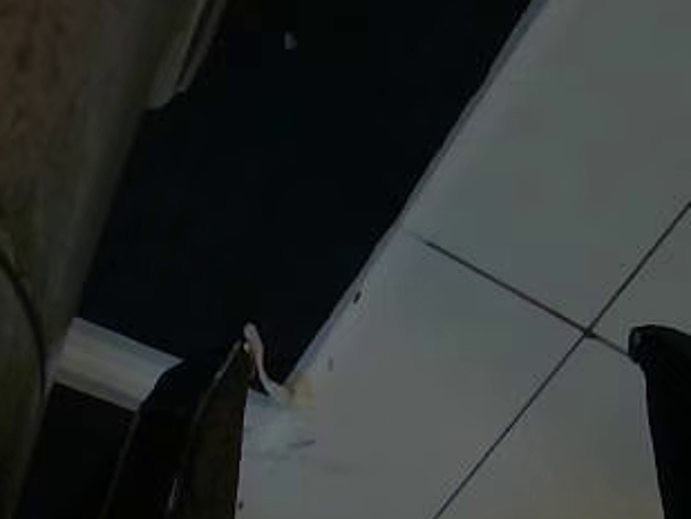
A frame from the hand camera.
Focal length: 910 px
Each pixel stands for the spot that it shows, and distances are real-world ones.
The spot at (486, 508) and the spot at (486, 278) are 19.7 centimetres apart.
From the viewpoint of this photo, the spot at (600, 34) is 59.5 centimetres away.
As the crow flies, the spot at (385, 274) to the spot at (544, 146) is 14.1 centimetres.
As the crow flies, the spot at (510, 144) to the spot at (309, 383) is 22.7 centimetres.
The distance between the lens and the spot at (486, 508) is 71.9 centimetres.
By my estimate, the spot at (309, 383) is 67.3 centimetres from the camera.
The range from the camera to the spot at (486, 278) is 64.8 centimetres.
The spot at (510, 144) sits 61.6 centimetres from the camera.
